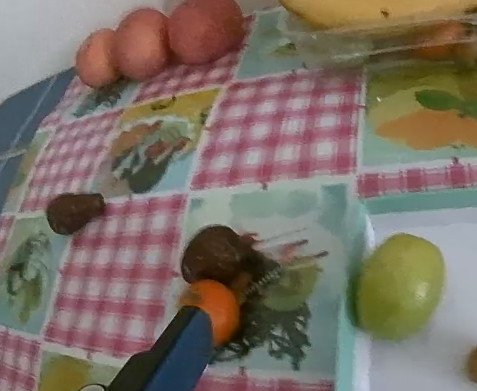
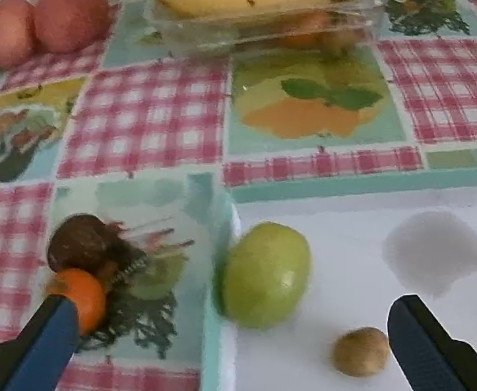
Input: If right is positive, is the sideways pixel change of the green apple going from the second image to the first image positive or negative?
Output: positive
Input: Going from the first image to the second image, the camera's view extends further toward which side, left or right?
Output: right
